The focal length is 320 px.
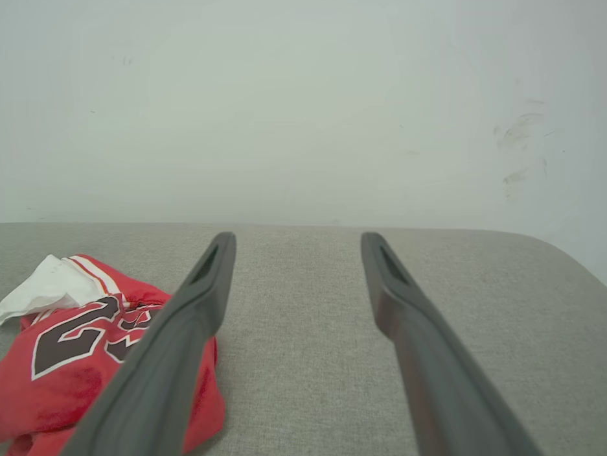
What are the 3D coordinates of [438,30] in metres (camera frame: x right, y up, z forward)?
(0.230, 0.334, 0.532)

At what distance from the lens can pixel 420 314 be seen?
0.078 metres

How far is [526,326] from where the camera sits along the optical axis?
0.322m

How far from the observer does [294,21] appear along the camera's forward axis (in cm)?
54.0

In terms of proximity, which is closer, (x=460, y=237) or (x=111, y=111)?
(x=460, y=237)

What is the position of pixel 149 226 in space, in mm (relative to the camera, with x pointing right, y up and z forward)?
(-260, 4, 528)

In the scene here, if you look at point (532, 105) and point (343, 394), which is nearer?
point (343, 394)

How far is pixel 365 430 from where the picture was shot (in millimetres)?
235

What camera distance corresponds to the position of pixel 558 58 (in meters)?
0.537

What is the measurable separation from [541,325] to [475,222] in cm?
40.5

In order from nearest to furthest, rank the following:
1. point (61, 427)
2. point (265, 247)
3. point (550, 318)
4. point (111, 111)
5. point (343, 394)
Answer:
1. point (61, 427)
2. point (343, 394)
3. point (550, 318)
4. point (265, 247)
5. point (111, 111)

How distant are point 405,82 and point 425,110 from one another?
0.064m

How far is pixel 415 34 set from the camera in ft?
1.761

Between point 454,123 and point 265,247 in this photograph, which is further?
point 454,123

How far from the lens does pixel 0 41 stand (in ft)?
1.914

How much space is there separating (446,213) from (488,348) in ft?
1.437

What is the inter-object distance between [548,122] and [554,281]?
357mm

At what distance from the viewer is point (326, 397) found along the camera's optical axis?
255mm

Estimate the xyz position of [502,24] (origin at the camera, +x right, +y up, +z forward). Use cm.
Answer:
(33.2, 33.9, 51.9)

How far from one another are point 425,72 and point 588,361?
48.8 centimetres

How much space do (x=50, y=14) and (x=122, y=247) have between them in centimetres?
49.1

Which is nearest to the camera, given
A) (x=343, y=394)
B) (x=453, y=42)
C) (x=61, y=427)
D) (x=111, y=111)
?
(x=61, y=427)

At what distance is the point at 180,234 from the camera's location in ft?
1.612
